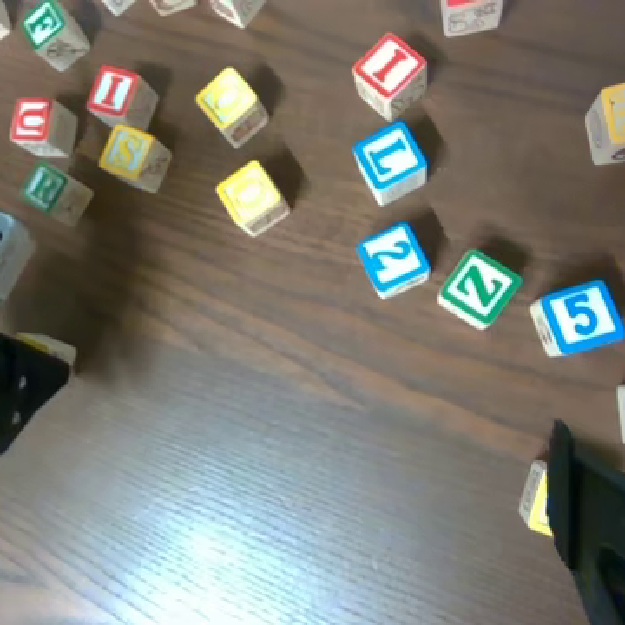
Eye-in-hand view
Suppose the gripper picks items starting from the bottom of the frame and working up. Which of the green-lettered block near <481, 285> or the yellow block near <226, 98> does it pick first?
the green-lettered block

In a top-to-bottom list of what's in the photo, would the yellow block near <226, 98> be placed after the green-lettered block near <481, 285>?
no

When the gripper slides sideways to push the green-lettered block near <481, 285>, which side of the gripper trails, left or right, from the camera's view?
left

